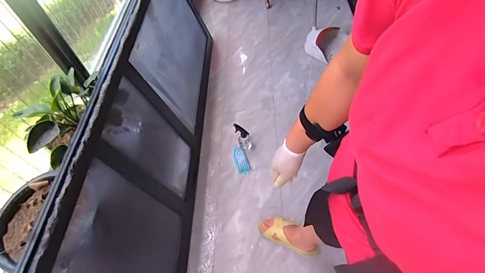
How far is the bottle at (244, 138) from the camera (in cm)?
144.4
